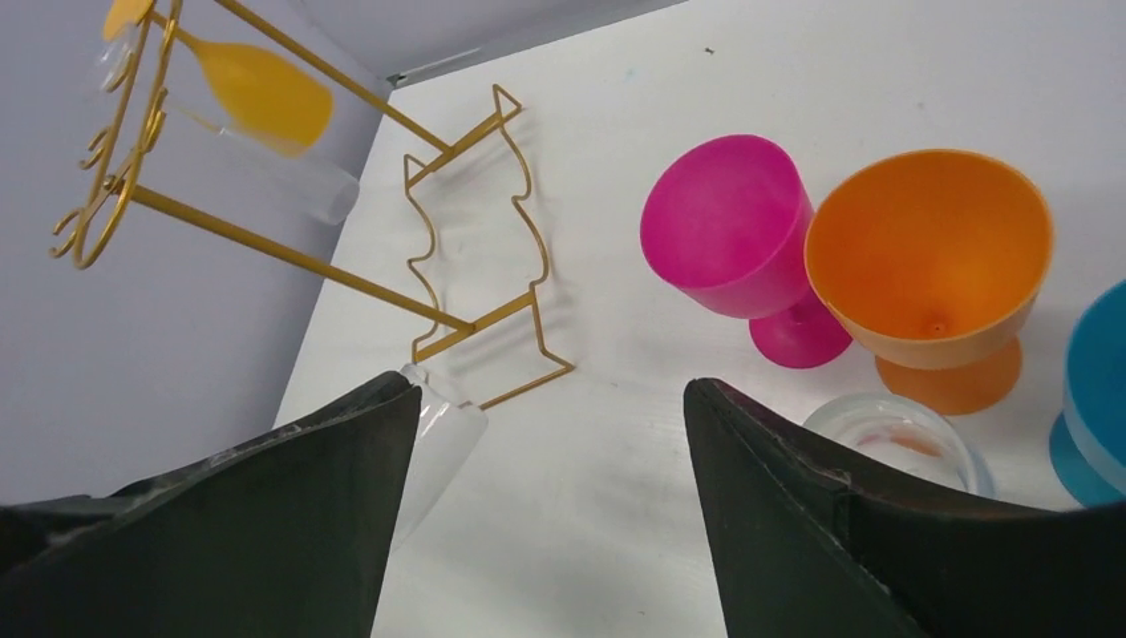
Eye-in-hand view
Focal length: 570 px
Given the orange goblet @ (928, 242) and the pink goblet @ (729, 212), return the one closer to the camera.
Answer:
The orange goblet.
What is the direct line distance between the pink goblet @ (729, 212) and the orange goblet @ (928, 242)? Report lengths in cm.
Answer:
Roughly 10.0cm.
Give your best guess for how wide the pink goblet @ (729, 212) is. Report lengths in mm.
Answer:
Roughly 68mm.
